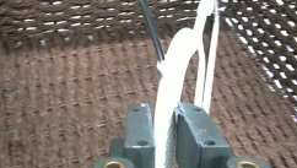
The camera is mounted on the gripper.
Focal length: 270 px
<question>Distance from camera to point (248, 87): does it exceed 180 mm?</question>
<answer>Yep</answer>
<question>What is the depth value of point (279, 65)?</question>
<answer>Around 266 mm</answer>
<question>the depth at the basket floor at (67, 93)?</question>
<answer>Around 227 mm</answer>
